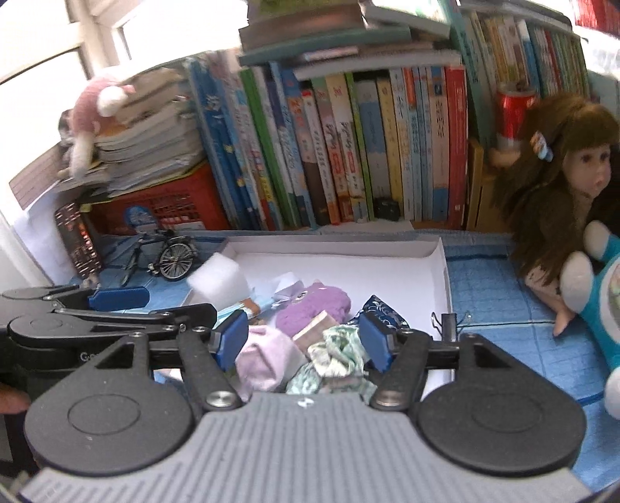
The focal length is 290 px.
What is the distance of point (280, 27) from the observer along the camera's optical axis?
0.292m

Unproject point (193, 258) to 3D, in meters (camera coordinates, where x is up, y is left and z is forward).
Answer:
(-0.018, 0.182, 0.442)

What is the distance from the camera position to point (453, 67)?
0.253 m

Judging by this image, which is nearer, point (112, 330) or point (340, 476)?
point (340, 476)

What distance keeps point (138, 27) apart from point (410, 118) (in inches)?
26.86

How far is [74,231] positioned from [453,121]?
70.5 cm

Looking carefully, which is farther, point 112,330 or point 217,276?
point 217,276

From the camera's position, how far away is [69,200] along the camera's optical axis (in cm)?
46.6

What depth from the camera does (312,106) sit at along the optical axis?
0.341 metres

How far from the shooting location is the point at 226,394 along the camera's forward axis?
5.8cm

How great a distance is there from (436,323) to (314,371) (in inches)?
5.45

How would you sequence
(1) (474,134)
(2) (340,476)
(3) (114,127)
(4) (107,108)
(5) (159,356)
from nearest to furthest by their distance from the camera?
(2) (340,476), (5) (159,356), (1) (474,134), (4) (107,108), (3) (114,127)

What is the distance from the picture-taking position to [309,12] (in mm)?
278

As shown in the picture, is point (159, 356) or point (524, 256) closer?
point (159, 356)

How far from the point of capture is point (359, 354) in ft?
0.666

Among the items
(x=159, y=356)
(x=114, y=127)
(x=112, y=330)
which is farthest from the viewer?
(x=114, y=127)

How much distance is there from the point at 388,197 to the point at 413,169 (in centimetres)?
6.5

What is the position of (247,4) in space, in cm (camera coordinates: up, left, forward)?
(35.2, 8.7, 30.2)

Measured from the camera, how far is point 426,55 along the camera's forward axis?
261mm

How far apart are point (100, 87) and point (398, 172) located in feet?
1.693

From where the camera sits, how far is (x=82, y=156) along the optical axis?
14.42 inches

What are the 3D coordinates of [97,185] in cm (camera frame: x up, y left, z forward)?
(13.0, 43.9, 48.0)

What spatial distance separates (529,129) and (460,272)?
196 mm
